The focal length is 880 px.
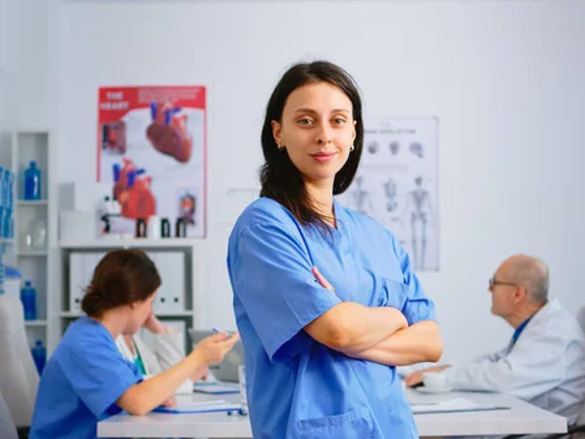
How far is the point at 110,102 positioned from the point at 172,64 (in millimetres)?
460

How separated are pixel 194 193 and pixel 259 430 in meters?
4.02

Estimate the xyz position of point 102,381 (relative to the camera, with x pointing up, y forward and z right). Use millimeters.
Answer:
(-474, 2596, -558)

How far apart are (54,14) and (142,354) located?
9.14 ft

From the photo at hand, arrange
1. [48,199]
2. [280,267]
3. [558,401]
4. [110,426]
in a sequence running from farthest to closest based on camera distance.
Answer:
[48,199]
[558,401]
[110,426]
[280,267]

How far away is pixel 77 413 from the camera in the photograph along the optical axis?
2677 millimetres

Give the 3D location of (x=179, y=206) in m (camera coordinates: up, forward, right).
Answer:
(0.08, 5.49, -0.70)

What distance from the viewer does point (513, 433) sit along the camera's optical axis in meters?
2.36

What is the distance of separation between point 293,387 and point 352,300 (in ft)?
0.64

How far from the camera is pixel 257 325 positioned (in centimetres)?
152

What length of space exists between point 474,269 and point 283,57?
5.83 ft

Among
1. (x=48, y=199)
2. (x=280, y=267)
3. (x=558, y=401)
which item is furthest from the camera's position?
(x=48, y=199)

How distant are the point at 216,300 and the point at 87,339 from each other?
2807 millimetres

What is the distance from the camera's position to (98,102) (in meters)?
5.56

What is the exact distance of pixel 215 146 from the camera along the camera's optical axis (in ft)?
18.1

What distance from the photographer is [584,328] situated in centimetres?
352

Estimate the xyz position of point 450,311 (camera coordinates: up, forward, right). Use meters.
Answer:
(-0.57, 5.38, 0.97)

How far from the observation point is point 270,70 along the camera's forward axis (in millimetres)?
5532

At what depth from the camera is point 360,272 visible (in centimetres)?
165

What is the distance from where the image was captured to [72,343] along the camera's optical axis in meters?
2.66

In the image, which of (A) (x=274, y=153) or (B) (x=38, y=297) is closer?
(A) (x=274, y=153)

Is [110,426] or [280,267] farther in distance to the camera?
[110,426]

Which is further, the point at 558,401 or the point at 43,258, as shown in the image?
the point at 43,258
